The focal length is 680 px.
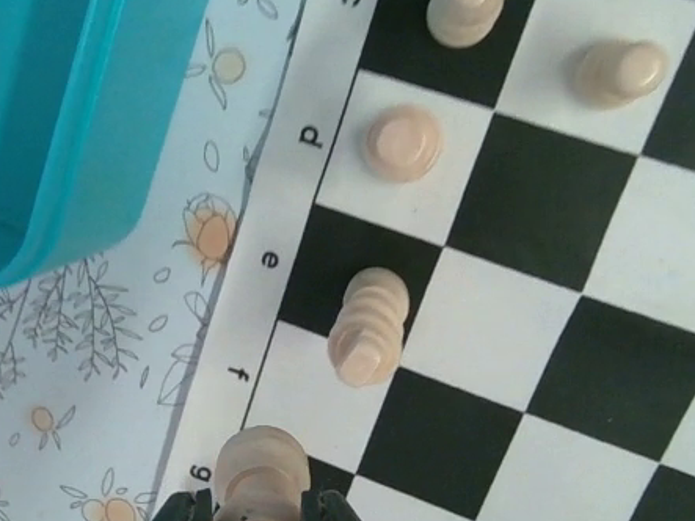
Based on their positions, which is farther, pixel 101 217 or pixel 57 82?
pixel 57 82

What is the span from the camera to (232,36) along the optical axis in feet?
0.617

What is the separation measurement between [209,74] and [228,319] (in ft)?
0.234

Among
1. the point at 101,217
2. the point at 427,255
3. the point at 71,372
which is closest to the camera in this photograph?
the point at 101,217

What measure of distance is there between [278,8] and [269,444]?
12.4 centimetres

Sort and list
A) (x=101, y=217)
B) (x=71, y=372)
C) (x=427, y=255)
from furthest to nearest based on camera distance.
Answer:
(x=71, y=372)
(x=427, y=255)
(x=101, y=217)

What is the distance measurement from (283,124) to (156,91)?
0.036 meters

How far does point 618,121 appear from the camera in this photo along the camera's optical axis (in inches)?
7.16

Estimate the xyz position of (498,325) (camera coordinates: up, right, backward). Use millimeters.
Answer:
(-18, 40, -194)

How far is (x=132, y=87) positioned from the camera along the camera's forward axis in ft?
0.518

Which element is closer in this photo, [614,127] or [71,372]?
[614,127]

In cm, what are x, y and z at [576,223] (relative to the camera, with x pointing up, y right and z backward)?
(0.9, 5.8, -18.7)

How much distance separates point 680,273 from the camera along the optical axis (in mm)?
187

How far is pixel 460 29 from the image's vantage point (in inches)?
6.30

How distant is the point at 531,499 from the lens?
20.2cm

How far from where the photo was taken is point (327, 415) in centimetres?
20.4

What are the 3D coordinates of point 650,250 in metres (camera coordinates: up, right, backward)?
(0.002, 0.076, -0.186)

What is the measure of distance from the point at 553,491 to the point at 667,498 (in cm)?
2.9

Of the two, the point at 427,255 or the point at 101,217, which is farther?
the point at 427,255

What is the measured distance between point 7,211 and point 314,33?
0.360 ft

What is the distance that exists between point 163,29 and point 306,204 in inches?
2.37

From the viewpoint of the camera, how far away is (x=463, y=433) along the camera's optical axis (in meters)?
0.201

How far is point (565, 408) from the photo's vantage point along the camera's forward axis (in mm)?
196
